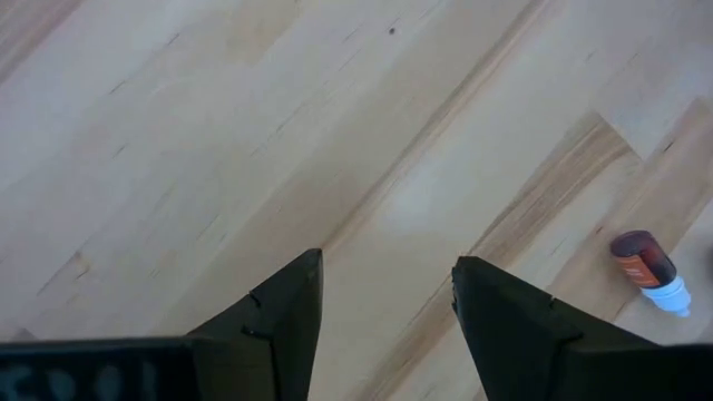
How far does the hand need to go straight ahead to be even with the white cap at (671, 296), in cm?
The forward distance from the fingertips along the gripper's axis to the white cap at (671, 296) is 5.1 cm.
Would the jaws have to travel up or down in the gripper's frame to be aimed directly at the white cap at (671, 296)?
To aim directly at the white cap at (671, 296), the end effector must shift, in its own frame, down.
